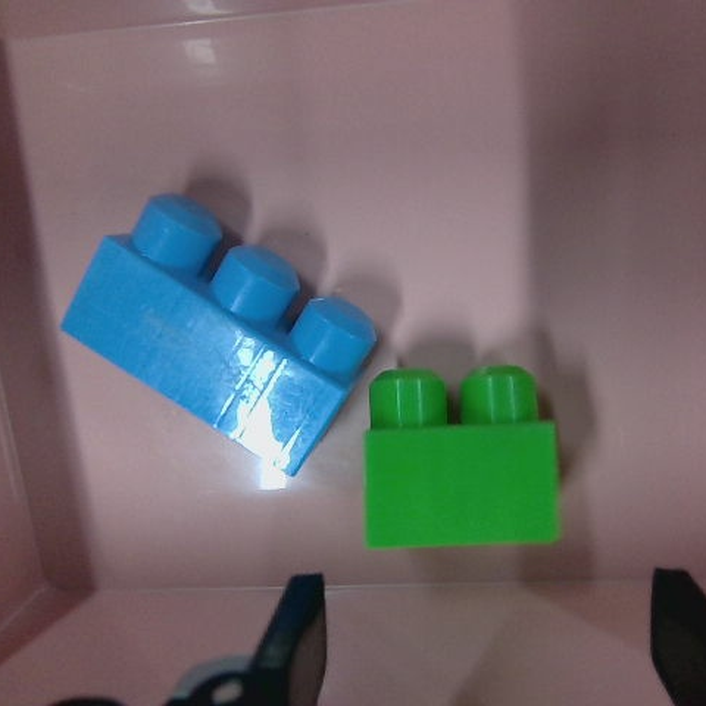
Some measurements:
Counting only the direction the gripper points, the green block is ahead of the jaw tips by six centimetres.
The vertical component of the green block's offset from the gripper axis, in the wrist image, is one centimetre up.
